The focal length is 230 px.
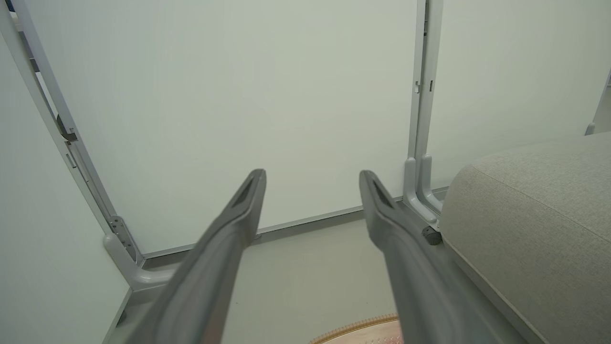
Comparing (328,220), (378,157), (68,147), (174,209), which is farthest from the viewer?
(328,220)

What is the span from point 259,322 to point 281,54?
0.700m

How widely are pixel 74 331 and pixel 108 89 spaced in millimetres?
525

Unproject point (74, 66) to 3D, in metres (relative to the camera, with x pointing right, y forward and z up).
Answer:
(-0.539, 0.511, 0.231)

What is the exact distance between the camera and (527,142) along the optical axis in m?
0.937

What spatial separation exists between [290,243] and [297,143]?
0.368 m

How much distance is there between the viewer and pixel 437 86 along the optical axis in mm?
756

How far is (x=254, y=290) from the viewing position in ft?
2.223

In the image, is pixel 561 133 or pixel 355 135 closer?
pixel 355 135

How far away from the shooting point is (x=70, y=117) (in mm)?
546

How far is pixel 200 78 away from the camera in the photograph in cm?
59.0

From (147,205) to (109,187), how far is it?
109 millimetres

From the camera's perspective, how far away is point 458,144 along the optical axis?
2.832ft

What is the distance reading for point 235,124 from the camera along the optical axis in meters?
0.654

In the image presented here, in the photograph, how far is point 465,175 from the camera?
56.5 cm

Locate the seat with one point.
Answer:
[539,215]

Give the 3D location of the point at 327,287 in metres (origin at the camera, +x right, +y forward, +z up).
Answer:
(0.060, 0.662, -0.347)

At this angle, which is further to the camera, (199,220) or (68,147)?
(199,220)
